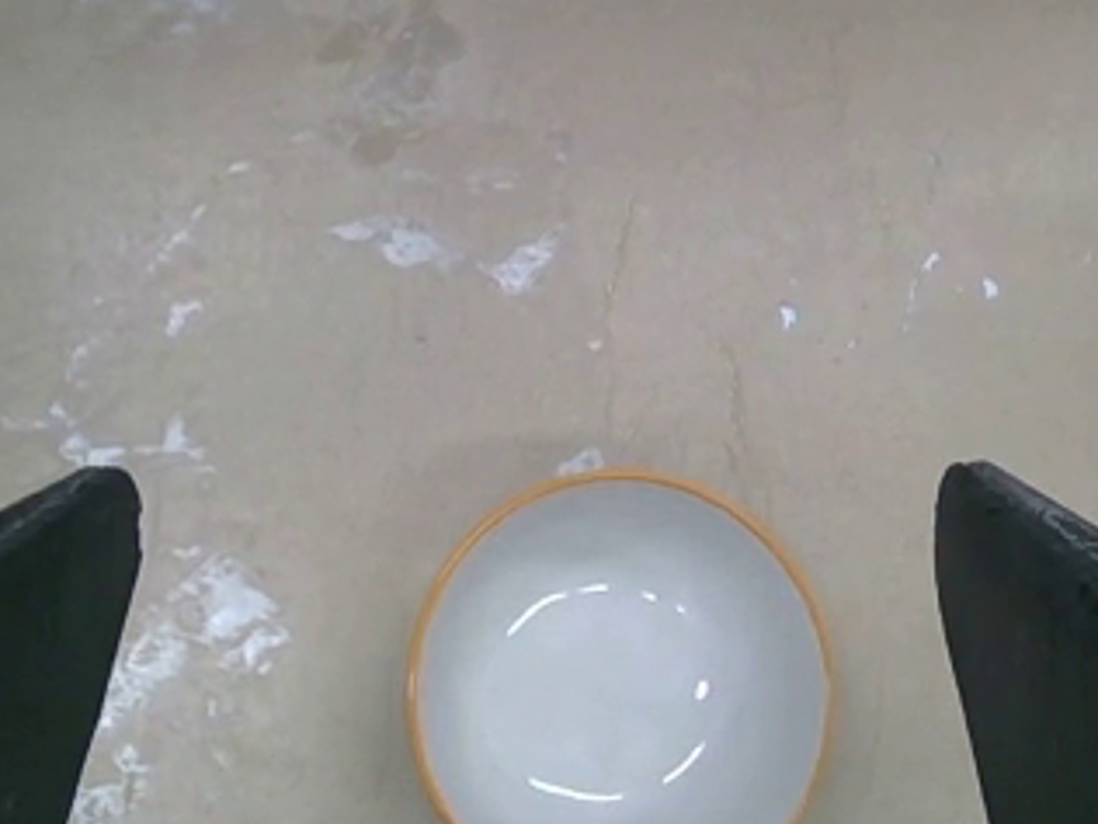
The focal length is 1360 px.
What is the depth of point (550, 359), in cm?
42.7
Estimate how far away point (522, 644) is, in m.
0.39
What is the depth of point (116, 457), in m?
0.40
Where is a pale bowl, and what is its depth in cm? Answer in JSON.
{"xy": [620, 697], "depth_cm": 38.6}
